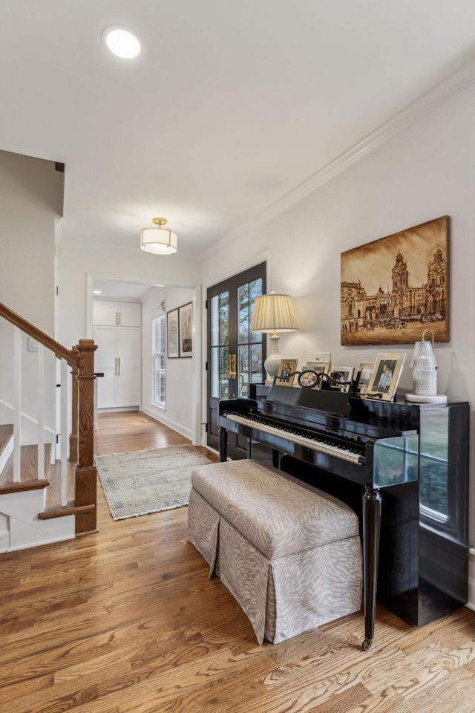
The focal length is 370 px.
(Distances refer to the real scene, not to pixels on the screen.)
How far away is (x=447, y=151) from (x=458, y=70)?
0.33 metres

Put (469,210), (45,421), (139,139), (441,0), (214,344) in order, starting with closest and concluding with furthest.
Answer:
(441,0)
(469,210)
(139,139)
(45,421)
(214,344)

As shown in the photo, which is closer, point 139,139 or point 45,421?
point 139,139

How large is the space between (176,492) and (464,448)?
2248 millimetres

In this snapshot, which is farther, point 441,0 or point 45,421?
point 45,421

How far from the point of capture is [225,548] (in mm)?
1829

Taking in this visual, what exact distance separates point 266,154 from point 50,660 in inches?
110

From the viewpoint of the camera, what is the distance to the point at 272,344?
3008mm

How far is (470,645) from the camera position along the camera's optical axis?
4.87 ft

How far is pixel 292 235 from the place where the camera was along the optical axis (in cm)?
293

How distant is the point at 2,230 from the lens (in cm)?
335

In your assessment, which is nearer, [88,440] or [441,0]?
[441,0]

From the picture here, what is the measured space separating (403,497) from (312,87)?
77.7 inches

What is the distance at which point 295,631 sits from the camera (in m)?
1.52

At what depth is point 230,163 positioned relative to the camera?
248 cm

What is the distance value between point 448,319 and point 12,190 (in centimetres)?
376

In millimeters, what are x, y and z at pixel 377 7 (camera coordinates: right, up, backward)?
(526, 1311, -1379)

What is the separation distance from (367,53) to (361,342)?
1.39m

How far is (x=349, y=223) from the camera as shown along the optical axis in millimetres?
2363

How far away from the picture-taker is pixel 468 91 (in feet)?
5.52

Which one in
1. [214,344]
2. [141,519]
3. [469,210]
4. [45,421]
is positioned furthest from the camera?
[214,344]

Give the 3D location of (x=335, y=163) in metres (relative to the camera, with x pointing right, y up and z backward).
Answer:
(0.65, 1.27, -2.42)

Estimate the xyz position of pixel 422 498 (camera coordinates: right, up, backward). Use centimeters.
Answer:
(79, -61, -156)
